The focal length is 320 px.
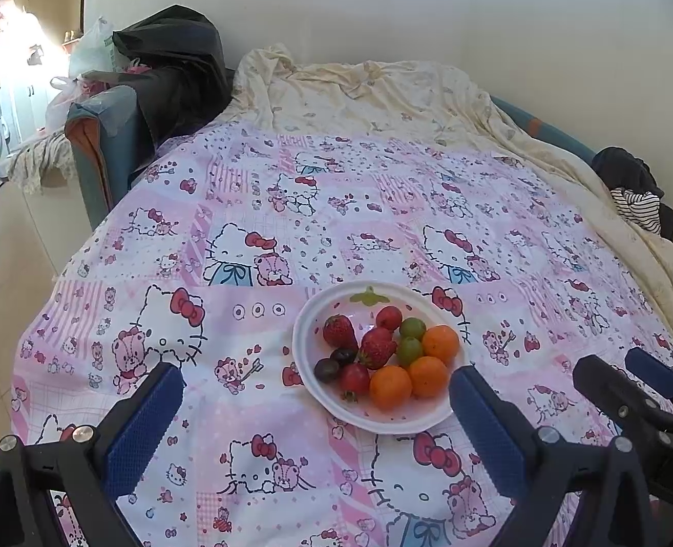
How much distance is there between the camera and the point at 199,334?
0.297 meters

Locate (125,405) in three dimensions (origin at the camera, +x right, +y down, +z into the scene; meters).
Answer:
(-0.062, 0.040, 0.073)

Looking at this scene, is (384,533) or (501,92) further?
(501,92)

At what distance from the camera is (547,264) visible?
50.0cm

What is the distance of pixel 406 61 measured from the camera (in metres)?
1.304

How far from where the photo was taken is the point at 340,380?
293 mm

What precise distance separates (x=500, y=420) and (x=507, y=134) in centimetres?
133.5

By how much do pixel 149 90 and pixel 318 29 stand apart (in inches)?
42.74

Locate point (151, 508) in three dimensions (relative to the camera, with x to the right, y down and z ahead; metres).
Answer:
(-0.139, 0.183, 0.161)

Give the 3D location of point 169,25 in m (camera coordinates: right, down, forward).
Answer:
(-0.600, -0.934, 0.779)

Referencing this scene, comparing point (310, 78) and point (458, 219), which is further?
point (310, 78)

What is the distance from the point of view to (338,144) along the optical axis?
2.634ft

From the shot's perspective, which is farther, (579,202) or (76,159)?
(579,202)

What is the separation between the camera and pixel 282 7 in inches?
42.08

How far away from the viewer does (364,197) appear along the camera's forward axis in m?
0.577

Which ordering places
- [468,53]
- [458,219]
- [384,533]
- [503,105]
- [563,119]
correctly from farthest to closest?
[468,53], [503,105], [563,119], [458,219], [384,533]

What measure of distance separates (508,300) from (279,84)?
1228 millimetres

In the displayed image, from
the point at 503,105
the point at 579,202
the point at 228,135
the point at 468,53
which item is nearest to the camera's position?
the point at 228,135

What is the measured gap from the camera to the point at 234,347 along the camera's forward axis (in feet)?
1.028

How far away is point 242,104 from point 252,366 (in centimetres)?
105.2

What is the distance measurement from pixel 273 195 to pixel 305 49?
1186 millimetres

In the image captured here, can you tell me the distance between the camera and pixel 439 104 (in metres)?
1.263

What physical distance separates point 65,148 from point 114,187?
0.291m
